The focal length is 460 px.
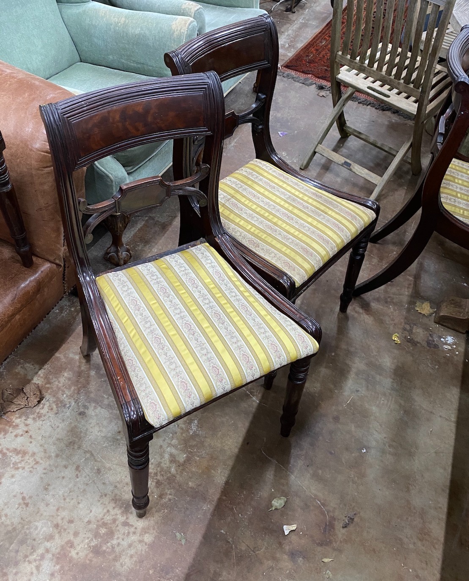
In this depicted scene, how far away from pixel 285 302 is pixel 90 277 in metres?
0.50

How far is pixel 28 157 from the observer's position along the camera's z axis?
1200 mm

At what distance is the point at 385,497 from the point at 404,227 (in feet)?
4.19

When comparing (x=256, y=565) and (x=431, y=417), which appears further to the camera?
(x=431, y=417)

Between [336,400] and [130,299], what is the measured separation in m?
0.83

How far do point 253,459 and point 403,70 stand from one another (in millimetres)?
1940

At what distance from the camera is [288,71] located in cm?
308

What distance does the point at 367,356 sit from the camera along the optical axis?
170 centimetres

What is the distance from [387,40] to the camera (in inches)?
78.6

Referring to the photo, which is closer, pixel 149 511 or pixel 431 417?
pixel 149 511

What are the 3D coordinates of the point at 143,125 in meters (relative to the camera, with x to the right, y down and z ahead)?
(-0.20, -0.37, 1.01)

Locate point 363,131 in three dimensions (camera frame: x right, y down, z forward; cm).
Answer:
(76, -94, 270)

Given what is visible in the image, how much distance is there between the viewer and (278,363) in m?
1.10

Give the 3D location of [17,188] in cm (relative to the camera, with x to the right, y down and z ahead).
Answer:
(-61, -29, 128)

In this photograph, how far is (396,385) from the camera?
162 cm

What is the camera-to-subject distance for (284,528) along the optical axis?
129 cm

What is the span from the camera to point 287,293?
1.28 m

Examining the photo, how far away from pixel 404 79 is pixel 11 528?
224cm

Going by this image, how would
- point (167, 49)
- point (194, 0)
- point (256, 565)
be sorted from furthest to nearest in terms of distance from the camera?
point (194, 0) > point (167, 49) > point (256, 565)

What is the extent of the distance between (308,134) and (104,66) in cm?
115

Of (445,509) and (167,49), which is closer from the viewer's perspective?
(445,509)

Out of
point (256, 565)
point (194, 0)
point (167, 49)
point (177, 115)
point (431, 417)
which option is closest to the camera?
point (177, 115)

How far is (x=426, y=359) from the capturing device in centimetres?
170
